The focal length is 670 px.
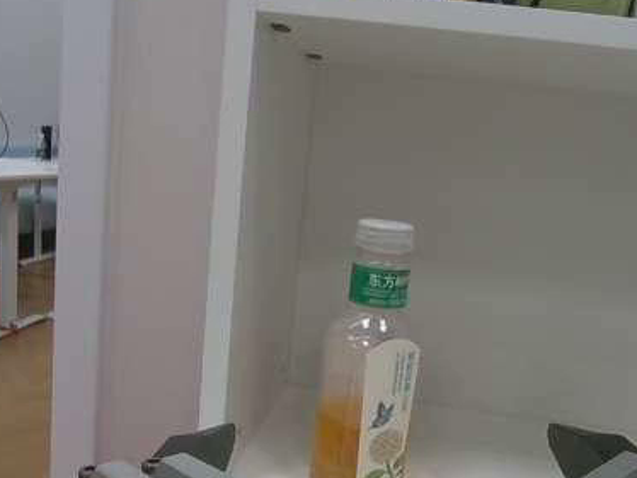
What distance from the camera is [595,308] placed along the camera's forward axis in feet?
2.11

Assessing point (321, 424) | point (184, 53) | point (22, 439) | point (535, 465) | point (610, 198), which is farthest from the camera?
point (22, 439)

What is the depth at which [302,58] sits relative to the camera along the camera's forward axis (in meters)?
0.58

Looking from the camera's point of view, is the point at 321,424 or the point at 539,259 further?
the point at 539,259

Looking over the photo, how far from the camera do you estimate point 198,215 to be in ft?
2.34

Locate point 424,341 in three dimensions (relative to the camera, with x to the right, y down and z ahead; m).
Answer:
(0.108, 0.104, 0.673)

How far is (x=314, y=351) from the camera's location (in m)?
0.69

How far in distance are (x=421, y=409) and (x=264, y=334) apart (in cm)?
20.1

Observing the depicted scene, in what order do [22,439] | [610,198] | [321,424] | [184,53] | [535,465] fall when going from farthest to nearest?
[22,439] → [184,53] → [610,198] → [535,465] → [321,424]

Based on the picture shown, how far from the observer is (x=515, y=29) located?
1.319 feet

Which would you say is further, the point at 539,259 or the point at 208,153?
the point at 208,153

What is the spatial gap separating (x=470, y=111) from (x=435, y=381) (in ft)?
0.90

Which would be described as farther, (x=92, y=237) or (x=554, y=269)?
(x=92, y=237)

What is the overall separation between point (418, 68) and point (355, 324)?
0.26 meters

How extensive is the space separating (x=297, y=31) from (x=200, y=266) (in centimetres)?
31.2

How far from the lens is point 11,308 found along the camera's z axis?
3009 millimetres

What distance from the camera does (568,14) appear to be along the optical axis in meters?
0.40

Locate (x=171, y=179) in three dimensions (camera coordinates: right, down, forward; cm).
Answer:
(-15.2, -6.1, 71.1)

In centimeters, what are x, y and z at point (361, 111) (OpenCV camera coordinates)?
(4.2, -12.3, 65.6)

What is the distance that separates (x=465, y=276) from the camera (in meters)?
0.66

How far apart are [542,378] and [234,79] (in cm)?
43.4

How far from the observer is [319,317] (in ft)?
2.26

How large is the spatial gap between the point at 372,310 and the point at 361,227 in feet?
0.19
